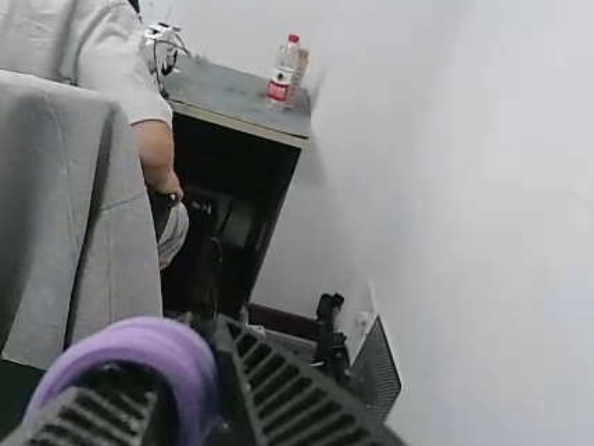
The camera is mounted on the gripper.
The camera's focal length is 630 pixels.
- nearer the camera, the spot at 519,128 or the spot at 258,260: The spot at 519,128.
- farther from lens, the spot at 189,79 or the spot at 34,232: The spot at 189,79.
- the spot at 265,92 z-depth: 6.3ft.
